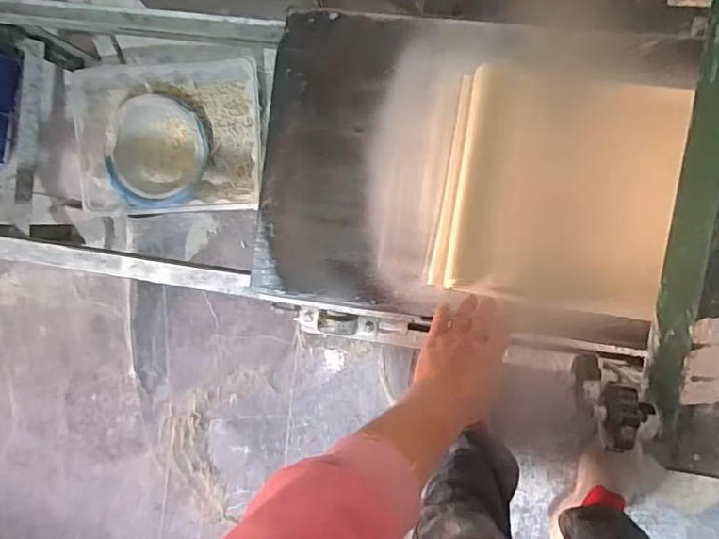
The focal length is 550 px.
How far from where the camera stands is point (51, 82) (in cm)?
119.5

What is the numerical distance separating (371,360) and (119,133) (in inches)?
27.84

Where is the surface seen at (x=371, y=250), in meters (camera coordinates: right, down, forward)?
(0.015, -0.025, 0.695)

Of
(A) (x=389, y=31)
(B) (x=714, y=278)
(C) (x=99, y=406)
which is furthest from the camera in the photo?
(C) (x=99, y=406)

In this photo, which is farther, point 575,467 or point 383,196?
point 575,467

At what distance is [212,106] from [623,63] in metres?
0.79

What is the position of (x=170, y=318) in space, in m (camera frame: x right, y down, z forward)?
(-0.423, 0.108, 1.214)

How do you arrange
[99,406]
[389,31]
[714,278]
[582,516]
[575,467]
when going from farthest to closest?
[99,406], [575,467], [582,516], [389,31], [714,278]

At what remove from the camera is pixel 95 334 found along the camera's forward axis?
4.082 ft

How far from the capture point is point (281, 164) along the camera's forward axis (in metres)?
0.70

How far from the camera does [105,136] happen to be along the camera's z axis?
1.15 metres

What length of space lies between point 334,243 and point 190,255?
1.965 ft

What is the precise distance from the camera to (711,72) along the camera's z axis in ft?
1.20

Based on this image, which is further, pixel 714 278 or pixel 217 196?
pixel 217 196

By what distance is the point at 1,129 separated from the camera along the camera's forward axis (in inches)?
45.84

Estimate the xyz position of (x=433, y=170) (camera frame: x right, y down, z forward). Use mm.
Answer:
(91, -122, 674)

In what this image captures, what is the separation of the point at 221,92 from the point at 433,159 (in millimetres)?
634

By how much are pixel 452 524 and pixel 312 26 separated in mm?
661

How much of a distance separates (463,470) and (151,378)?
72.5 cm

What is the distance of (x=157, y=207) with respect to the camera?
1.13 meters

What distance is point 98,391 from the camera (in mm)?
1261

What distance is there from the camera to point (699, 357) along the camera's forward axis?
34.3cm
